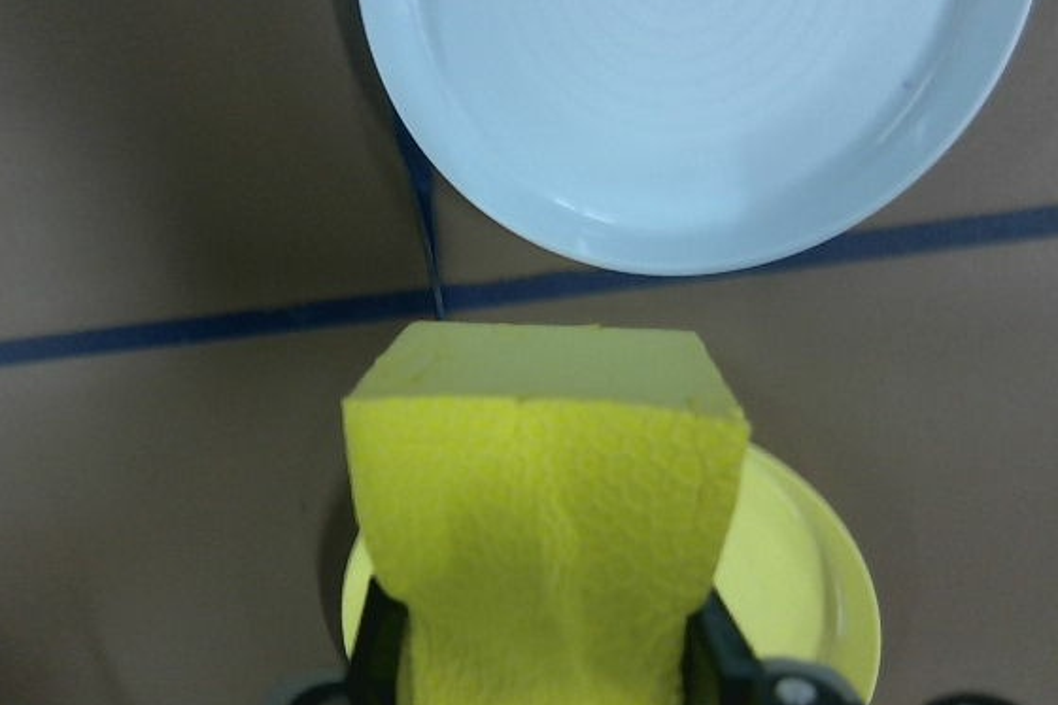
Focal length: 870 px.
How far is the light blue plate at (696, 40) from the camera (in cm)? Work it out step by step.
True span ≈ 18.3 cm
Edges: (380, 82), (996, 82)
Apparent span = 996 - 380 = 616 px
Distance from the camera = focal length · true span / apparent span = 870 · 18.3 / 616 = 25.8 cm
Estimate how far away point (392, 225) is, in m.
0.299
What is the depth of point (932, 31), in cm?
25.6
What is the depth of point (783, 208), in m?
0.275
